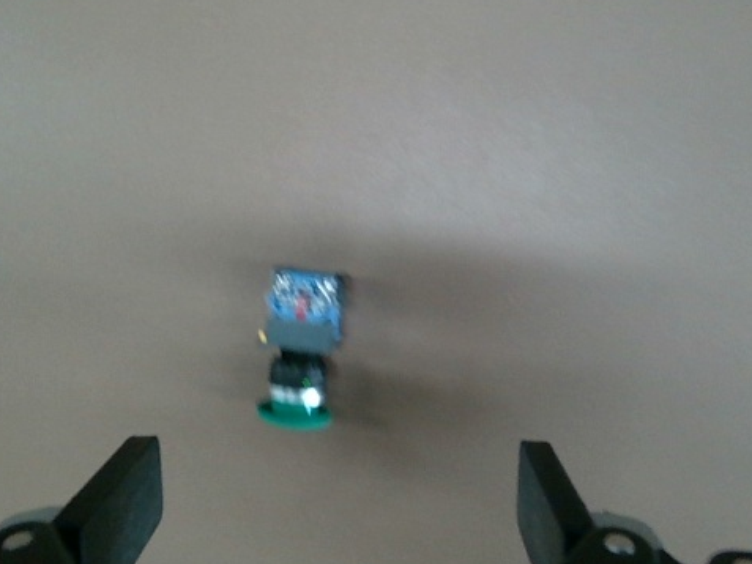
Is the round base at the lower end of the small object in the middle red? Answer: No, it's green.
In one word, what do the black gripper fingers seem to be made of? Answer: Plastic
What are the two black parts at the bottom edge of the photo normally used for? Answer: Gripping objects
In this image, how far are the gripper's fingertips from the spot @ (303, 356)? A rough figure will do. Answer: 15 cm
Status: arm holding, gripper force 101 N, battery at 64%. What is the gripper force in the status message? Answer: 101 N
